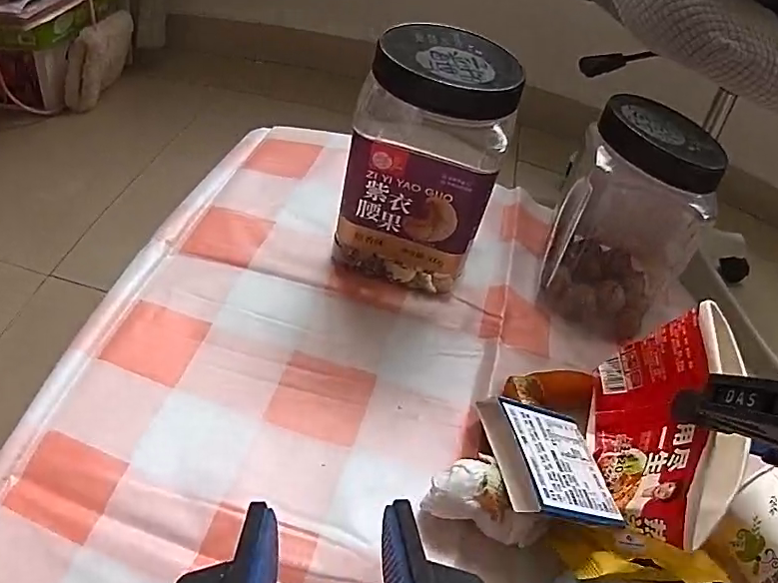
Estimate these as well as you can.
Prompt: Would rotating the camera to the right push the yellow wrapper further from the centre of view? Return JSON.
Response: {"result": "no"}

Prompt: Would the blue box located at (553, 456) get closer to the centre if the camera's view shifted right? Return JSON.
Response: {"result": "yes"}

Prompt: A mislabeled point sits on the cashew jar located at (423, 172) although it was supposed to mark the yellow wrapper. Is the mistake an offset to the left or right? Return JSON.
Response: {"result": "left"}

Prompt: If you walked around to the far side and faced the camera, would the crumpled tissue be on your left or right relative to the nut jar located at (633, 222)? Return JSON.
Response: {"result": "right"}

